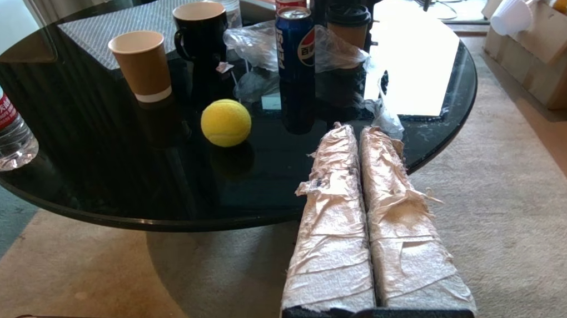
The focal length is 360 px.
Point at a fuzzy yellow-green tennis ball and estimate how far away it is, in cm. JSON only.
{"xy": [224, 117], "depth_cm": 47.6}
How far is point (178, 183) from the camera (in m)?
0.46
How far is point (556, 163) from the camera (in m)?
1.14
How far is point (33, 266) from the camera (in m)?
0.85
